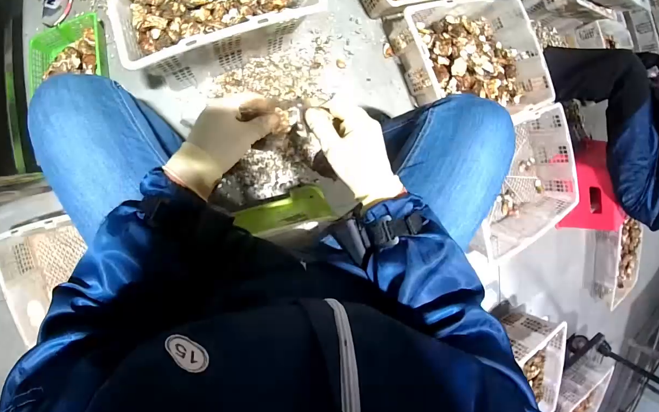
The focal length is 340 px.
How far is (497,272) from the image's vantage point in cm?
102.8

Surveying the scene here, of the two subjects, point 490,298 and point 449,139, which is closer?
point 449,139

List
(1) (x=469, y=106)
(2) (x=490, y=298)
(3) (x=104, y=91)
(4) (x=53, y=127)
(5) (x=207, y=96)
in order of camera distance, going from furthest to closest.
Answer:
1. (2) (x=490, y=298)
2. (5) (x=207, y=96)
3. (1) (x=469, y=106)
4. (3) (x=104, y=91)
5. (4) (x=53, y=127)

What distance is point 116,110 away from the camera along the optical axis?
1.084ft

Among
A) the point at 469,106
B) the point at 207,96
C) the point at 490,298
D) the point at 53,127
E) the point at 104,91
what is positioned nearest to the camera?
the point at 53,127

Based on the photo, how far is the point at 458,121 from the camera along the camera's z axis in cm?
40.6

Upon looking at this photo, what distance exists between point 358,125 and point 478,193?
0.177m

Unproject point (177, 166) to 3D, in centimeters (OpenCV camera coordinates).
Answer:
(-15.2, -4.0, 31.1)

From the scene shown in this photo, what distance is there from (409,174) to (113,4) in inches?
21.13

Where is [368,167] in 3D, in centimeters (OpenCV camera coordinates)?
(4.6, -4.4, 38.5)

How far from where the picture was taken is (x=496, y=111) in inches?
15.34

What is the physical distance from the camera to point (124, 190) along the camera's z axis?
0.328 meters

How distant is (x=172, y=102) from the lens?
0.695 metres

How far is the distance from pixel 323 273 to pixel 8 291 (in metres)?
0.822

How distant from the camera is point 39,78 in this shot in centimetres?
53.9

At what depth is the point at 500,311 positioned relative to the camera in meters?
1.030

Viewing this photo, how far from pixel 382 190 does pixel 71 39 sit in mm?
852

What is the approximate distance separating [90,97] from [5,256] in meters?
0.664

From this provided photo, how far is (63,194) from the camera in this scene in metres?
0.301

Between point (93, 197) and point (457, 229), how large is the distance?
44.2 cm

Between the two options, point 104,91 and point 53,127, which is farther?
point 104,91

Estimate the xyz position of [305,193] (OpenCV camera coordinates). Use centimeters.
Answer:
(-5.3, -2.7, 75.9)
